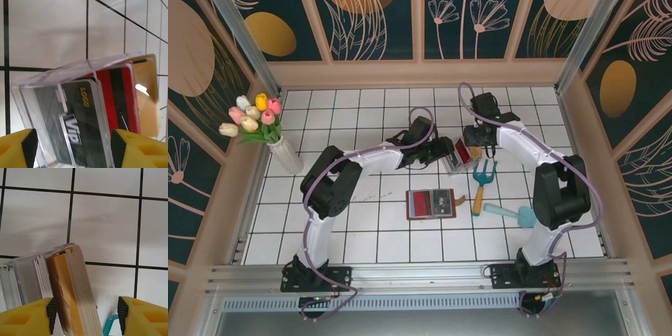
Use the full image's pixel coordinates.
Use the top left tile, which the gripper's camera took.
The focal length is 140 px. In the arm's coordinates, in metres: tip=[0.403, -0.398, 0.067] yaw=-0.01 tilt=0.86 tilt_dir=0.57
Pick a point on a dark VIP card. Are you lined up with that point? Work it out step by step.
Dark VIP card: at (80, 115)
Where the gripper would land, going straight down: (33, 118)
Gap right in the picture ≈ 0.017 m
Gap up in the picture ≈ 0.008 m
Picture right, in the arm's axes = (cos(yaw), sin(yaw)) = (cos(-0.01), sin(-0.01)) = (1.000, -0.010)
Picture up, in the arm's axes = (-sin(yaw), cos(yaw)) = (0.010, 1.000)
Move = gap right × picture right + gap up × picture up = 0.017 × (1.000, -0.010) + 0.008 × (0.010, 1.000) = (0.017, 0.008) m
Goal = tip + move = (0.403, -0.398) + (0.017, 0.008) = (0.420, -0.390) m
Length of the move = √(0.017² + 0.008²) = 0.019 m
Lined up (within 0.02 m)? 0.019 < 0.02, so yes
